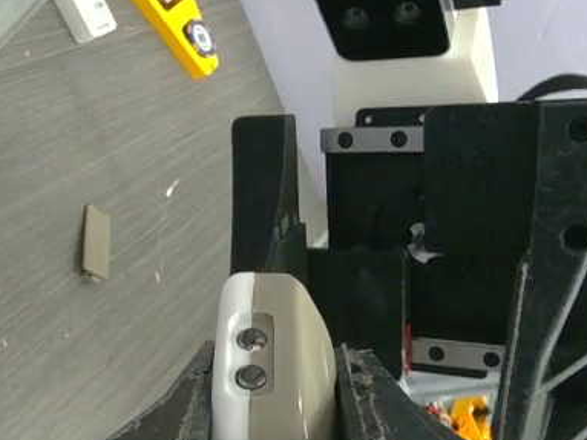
Say the depth of the point at (359, 423). [cm] Answer in JSON.
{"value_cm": 9.5}
Distance of the point at (359, 423) relative to the point at (164, 376) in cm? Answer in JSON.
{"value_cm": 45.5}
Compare the point at (28, 6) with the point at (373, 103): which one is closer to the camera? Answer in JSON.
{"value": "point at (373, 103)"}
For this photo, is the point at (164, 376) or the point at (250, 209) closer to the camera? Answer in JSON.
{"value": "point at (250, 209)"}
Range to the point at (488, 138) in cm? Answer in JSON.
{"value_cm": 21.6}
distance from camera to the point at (206, 374) in cm? Answer in JSON.
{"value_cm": 11.8}
